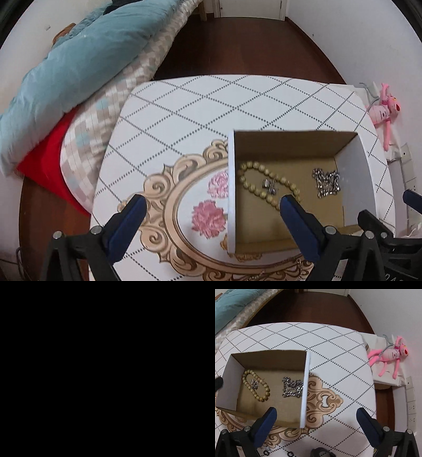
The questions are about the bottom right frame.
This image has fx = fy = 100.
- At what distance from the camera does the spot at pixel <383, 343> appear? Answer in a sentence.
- The spot at pixel <383, 343> lies at roughly 62.5 cm from the camera.
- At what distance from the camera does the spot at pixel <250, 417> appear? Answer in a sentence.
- The spot at pixel <250, 417> lies at roughly 15.5 cm from the camera.
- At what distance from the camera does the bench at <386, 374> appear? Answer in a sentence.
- The bench at <386, 374> lies at roughly 53.8 cm from the camera.
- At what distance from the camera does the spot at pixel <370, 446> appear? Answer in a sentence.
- The spot at pixel <370, 446> lies at roughly 15.1 cm from the camera.
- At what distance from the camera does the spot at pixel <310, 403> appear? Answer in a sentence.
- The spot at pixel <310, 403> lies at roughly 18.7 cm from the camera.
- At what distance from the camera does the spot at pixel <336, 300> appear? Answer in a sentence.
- The spot at pixel <336, 300> lies at roughly 136.7 cm from the camera.
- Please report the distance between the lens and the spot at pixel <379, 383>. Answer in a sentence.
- The photo places the spot at pixel <379, 383> at a depth of 52.8 cm.
